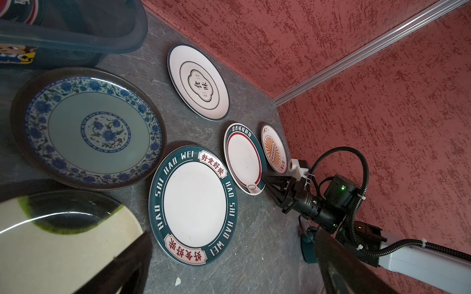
Q: how far left or right do the fingers have to go to be in line with the plastic bin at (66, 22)
Use centimeters. Roughly is fine. Leave out the unit. Positive means right.
A: -22
Q: So if I just push forward from here, do I pass within 4.5 centimetres of the cream plate at (197, 80)? Answer yes or no.
A: no
Q: Would the plastic bin remain out ahead of the end effector after it moves 12 centimetres forward? Answer yes or no.
A: yes
